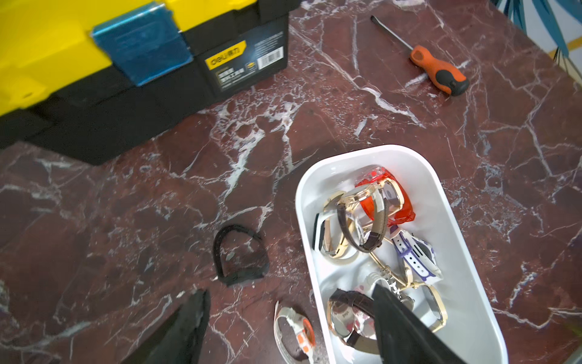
The remaining forward travel before the fingers are even with the black watch at [241, 255] is 14 cm.
The move that takes the tool tip to the white-and-orange watch at [297, 330], in its own frame, is 1 cm right, 15 cm down and 7 cm forward.
Compared with the fingertips, the black watch at [241, 255] sits off to the side by 7 cm left.
